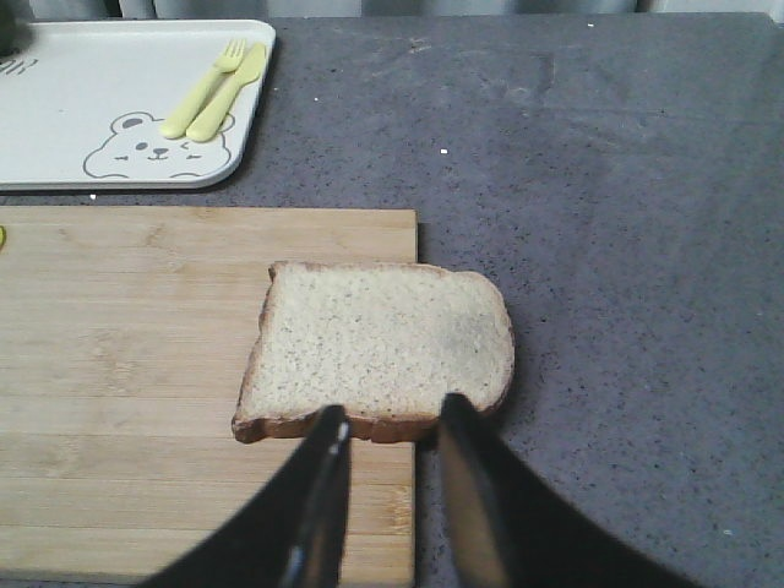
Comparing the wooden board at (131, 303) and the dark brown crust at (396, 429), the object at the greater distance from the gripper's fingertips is the wooden board.
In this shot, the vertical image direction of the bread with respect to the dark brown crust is up.
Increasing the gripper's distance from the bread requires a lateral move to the right.
